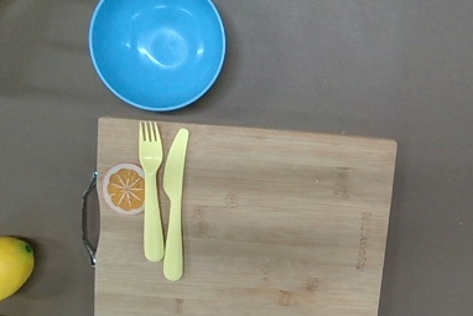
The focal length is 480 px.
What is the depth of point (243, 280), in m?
0.551
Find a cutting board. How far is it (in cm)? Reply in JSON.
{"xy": [286, 208], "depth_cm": 54.0}
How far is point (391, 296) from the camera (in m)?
0.571
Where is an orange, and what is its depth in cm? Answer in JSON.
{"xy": [124, 180], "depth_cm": 52.9}
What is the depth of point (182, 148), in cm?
52.6
